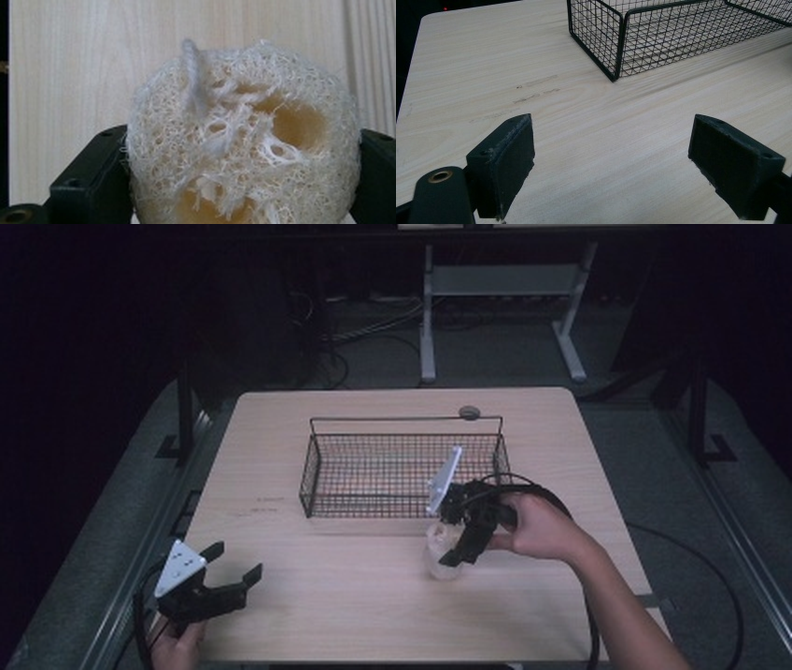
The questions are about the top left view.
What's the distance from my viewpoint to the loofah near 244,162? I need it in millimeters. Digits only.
71
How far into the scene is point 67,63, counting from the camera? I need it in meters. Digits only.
0.215
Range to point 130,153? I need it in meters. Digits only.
0.074
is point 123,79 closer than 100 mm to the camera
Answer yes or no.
No.
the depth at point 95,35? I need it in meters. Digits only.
0.215
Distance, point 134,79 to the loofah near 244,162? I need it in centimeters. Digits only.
15.0
